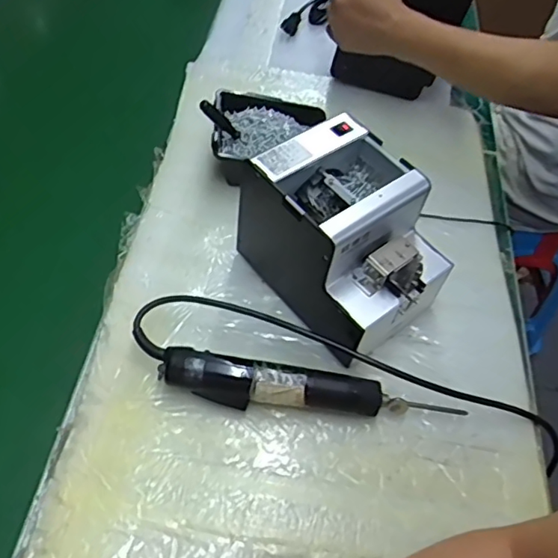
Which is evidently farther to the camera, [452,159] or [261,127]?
[452,159]

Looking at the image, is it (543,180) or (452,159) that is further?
(543,180)

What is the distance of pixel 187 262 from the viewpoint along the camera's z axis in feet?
2.043

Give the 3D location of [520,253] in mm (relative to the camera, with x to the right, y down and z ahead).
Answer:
(493, -53, 1161)

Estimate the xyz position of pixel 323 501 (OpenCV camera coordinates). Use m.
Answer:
(0.038, 0.190, 0.483)

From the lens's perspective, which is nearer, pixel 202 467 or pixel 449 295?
pixel 202 467

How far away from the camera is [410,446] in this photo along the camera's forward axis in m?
0.522

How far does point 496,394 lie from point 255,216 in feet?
0.956

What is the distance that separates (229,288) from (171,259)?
0.236ft

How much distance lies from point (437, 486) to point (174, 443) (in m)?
0.236

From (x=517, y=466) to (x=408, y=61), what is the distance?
1.657ft

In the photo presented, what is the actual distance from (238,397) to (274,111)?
37.1cm

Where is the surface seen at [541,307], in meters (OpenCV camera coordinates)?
(0.603, 0.064, 1.302)

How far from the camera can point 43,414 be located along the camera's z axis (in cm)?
75.0

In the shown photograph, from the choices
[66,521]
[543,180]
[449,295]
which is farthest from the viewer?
[543,180]

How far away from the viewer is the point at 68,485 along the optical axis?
47.1 cm

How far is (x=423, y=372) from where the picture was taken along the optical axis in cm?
56.7

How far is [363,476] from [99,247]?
42.5 centimetres

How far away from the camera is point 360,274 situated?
529mm

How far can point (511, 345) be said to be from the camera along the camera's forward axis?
587mm

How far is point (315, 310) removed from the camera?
534 mm

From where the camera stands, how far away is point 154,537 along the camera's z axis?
45.6cm

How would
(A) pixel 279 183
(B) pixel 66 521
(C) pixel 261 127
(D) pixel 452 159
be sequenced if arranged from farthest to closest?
(D) pixel 452 159 > (C) pixel 261 127 > (A) pixel 279 183 > (B) pixel 66 521
